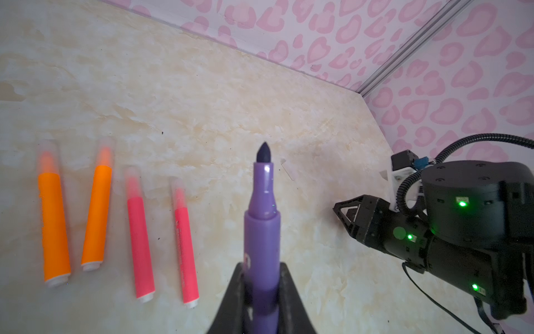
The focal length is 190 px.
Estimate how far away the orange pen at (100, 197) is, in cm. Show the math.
Physical size ≈ 14.2 cm
Edge pixels: (90, 270), (110, 137)
Apparent size = √((110 − 90)² + (270 − 137)²) = 134 px
Distance = focal length × physical size / apparent size = 190 × 14.2 / 134 = 20.1 cm
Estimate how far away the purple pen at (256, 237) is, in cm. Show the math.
Physical size ≈ 1.4 cm
Edge pixels: (244, 237), (280, 238)
Apparent size = √((280 − 244)² + (238 − 237)²) = 36 px
Distance = focal length × physical size / apparent size = 190 × 1.4 / 36 = 7.4 cm
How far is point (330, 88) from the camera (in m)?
0.61
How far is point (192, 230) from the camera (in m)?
0.23
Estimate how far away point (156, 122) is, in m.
0.27
